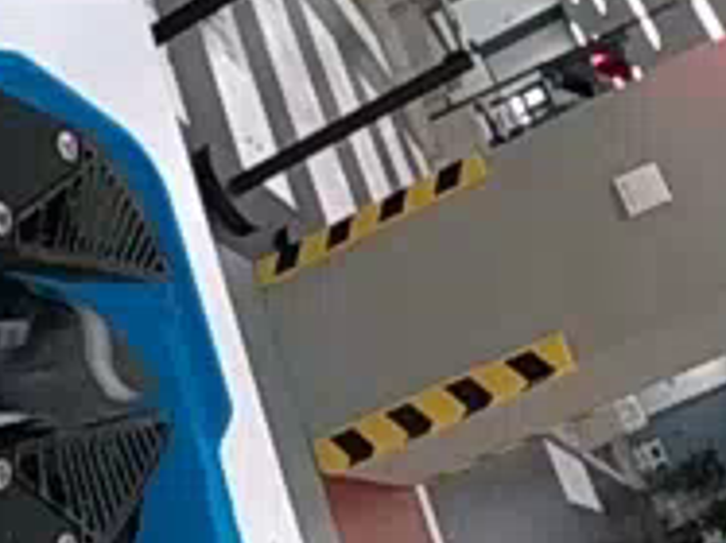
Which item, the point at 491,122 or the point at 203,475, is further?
the point at 491,122

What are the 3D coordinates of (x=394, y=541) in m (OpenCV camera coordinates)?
(0.106, 0.900, 2.748)

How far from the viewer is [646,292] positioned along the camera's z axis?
2190mm

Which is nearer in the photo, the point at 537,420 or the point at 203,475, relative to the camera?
the point at 203,475

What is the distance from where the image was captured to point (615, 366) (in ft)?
7.962

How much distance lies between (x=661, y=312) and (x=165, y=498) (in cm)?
206.5

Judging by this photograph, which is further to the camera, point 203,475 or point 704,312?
point 704,312

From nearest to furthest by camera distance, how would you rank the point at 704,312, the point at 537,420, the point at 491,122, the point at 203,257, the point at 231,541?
the point at 231,541 < the point at 203,257 < the point at 704,312 < the point at 537,420 < the point at 491,122

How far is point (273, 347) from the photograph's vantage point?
255.3cm

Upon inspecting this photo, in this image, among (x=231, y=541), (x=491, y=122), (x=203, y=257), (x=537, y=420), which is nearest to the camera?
(x=231, y=541)

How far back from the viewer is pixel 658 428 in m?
10.575

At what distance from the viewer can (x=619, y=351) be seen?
7.536 feet

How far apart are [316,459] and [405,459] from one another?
304 millimetres

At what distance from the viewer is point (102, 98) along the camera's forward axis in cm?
51.5

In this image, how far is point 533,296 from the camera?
7.593 ft

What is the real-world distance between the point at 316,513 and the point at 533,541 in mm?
2826

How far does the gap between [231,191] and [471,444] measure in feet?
3.698

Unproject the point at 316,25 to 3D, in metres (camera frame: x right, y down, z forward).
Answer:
(-0.273, -1.524, 5.428)

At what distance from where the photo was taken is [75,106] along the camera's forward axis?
0.306 m

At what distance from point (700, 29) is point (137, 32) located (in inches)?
283.06

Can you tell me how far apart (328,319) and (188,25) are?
3.005ft

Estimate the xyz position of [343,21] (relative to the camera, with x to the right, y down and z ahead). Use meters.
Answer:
(-0.126, -1.871, 6.540)

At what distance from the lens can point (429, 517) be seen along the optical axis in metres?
3.162
